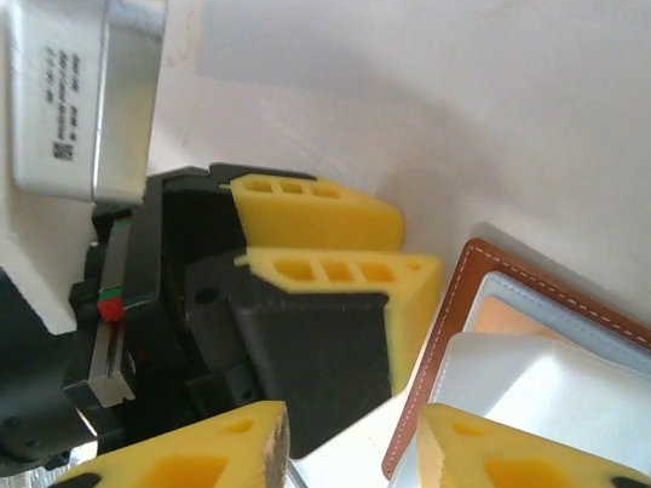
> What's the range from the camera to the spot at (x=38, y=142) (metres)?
0.093 meters
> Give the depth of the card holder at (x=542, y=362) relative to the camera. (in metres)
0.133 meters
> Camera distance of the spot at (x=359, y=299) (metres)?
0.117 meters
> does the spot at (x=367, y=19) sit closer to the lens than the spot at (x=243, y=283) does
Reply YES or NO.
NO
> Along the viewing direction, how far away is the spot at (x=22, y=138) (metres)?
0.092 meters
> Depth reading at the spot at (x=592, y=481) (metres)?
0.060 meters
